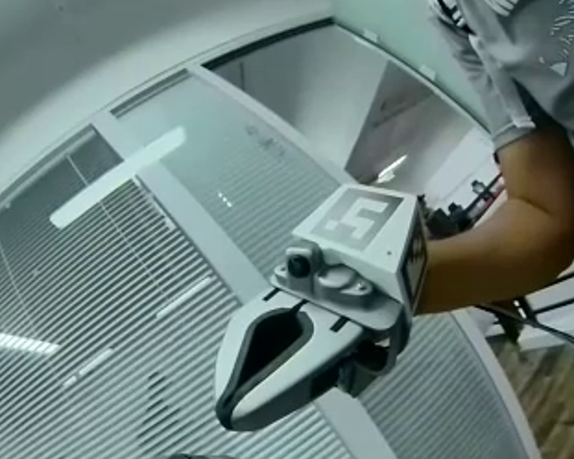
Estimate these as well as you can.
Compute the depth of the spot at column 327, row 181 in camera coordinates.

107.5cm.

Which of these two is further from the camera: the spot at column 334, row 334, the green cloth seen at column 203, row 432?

Not in the image.

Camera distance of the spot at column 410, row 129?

248.0cm.

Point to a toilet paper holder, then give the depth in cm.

No toilet paper holder in this image.

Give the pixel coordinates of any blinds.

column 45, row 349

